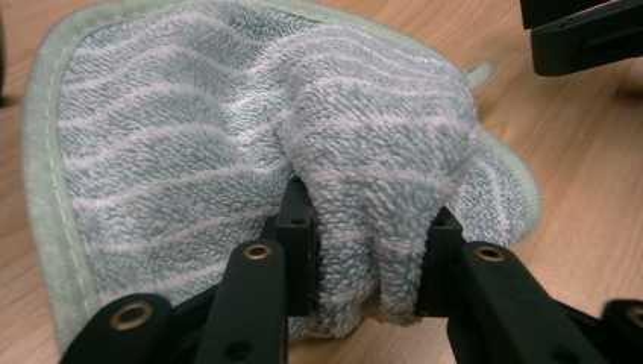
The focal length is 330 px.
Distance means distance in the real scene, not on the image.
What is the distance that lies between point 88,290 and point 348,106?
0.087 metres

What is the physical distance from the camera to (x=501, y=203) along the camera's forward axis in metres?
0.119

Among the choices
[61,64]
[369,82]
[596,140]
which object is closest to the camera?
[369,82]

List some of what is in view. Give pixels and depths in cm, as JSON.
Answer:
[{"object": "towel", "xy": [228, 137], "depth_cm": 12.1}]

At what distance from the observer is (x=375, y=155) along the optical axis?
8.1cm

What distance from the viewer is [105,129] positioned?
11.5 centimetres

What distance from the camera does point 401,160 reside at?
80mm

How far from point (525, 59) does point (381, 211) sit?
0.708 ft

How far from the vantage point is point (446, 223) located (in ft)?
0.257

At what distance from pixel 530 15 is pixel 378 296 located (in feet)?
0.665

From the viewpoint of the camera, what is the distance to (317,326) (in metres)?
0.088

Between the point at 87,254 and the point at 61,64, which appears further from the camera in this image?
the point at 61,64

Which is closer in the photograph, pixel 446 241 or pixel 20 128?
pixel 446 241

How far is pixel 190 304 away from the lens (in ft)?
0.211

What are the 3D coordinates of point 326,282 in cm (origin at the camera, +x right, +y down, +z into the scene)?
(0.1, 2.5, 8.3)

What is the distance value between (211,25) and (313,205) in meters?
0.098

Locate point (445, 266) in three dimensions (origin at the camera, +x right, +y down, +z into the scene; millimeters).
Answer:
(29, 20, 78)

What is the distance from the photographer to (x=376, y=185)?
3.11 inches
